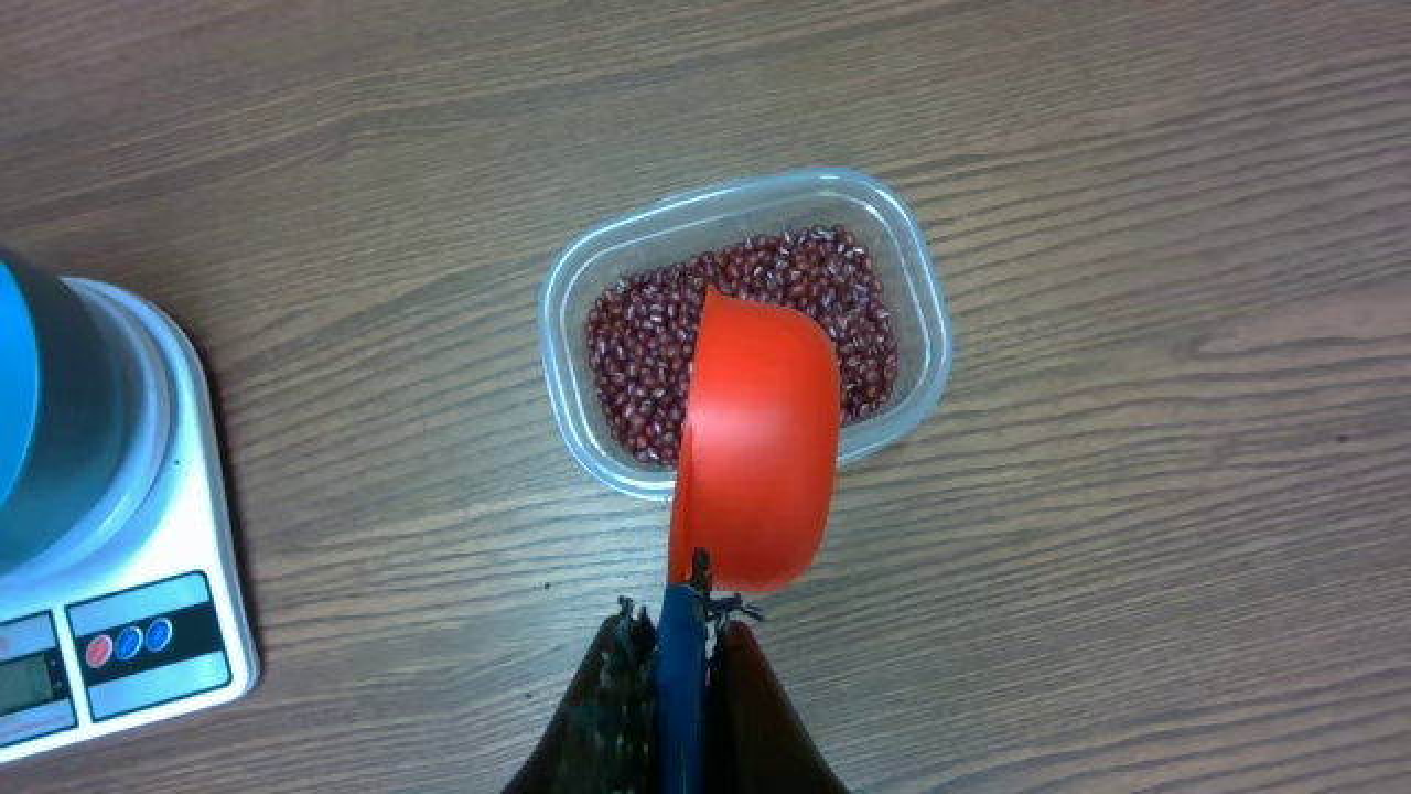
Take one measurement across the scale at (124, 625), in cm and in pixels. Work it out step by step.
Physical size ≈ 20.6 cm
Opposite edges: (128, 292), (128, 728)
Size in the image = 728 - 292 = 436 px
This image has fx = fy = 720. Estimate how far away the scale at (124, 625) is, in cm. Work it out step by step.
Distance from the camera = focal length * physical size / size in the image = 720 * 20.6 / 436 = 34.0 cm
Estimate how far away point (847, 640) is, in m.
0.333
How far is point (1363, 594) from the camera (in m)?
0.327
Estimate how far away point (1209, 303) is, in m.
0.350
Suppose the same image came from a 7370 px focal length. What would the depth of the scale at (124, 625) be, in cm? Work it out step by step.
Distance from the camera = focal length * physical size / size in the image = 7370 * 20.6 / 436 = 348.2 cm
